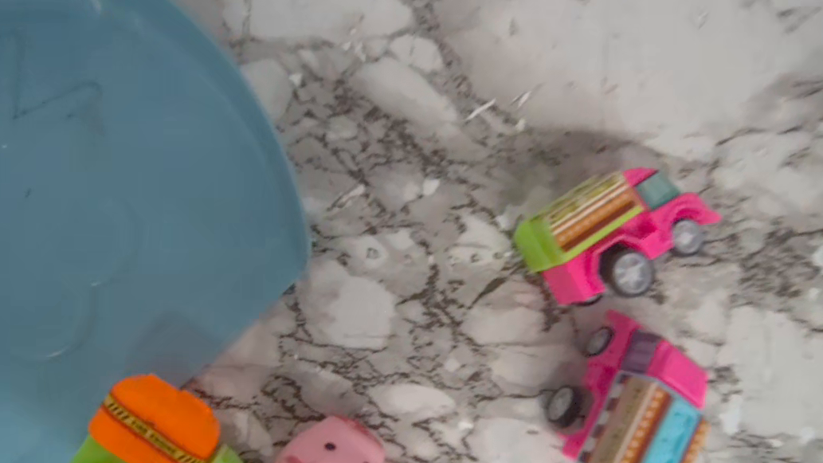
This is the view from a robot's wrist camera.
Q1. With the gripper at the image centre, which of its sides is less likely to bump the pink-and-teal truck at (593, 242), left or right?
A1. left

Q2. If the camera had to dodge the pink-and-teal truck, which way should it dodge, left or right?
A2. left

